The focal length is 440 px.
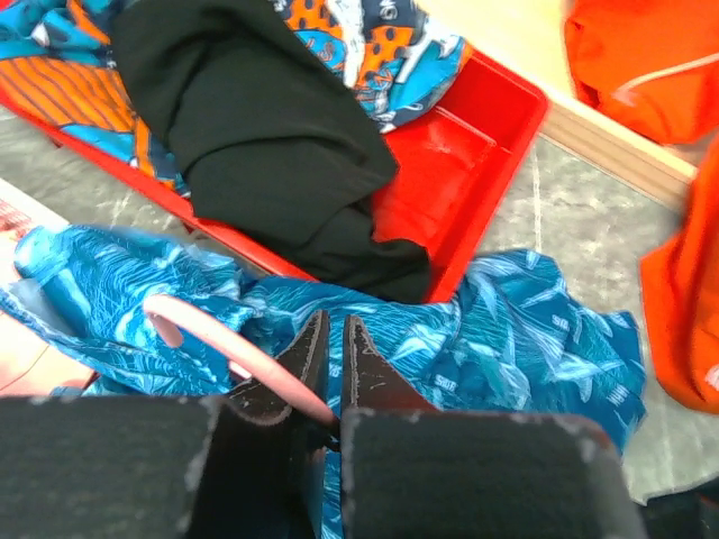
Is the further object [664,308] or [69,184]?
[664,308]

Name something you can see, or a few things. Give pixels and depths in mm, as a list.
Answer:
- tray (466, 152): 474 mm
- black garment (247, 124): 339 mm

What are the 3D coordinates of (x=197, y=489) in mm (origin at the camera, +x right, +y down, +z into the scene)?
(-11, 15, 31)

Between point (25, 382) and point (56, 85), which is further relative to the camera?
point (56, 85)

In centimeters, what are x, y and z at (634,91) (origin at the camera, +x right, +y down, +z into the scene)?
(33.4, -21.9, 52.6)

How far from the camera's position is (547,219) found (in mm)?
472

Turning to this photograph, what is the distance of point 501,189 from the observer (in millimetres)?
380

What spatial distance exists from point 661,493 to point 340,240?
373 mm

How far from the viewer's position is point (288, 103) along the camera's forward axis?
1.189ft

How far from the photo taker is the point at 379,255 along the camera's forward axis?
0.333 meters

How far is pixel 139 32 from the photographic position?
349 mm

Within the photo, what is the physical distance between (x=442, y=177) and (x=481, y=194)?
0.222ft

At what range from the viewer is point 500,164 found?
1.355 ft

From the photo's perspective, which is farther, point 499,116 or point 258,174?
point 499,116

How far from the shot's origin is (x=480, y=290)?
1.216 feet

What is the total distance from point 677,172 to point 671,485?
312 millimetres

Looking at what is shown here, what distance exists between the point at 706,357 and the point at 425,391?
278 millimetres

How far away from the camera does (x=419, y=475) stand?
1.20 inches
